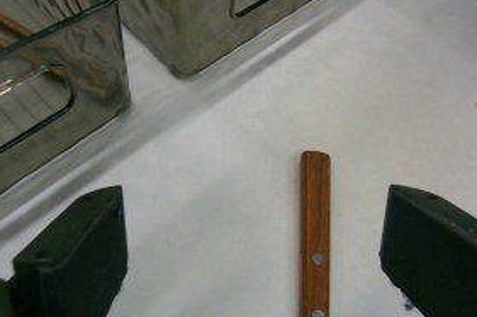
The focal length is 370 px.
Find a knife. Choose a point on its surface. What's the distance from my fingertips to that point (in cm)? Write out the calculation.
Where the fingertips would meet: at (256, 206), depth ≈ 11.4 cm
Knife: at (316, 239), depth ≈ 18.6 cm
Forward = object depth - fingertip depth = 18.6 - 11.4 = 7.2 cm
Right of the fingertips ≈ 3.6 cm
Down from the fingertips ≈ 2.2 cm
Total distance = √(forward² + right² + down²) = √(7.2² + 3.6² + 2.2²) = 8.3 cm
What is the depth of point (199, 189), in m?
0.201
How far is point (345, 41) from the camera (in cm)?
26.2
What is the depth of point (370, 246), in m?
0.199
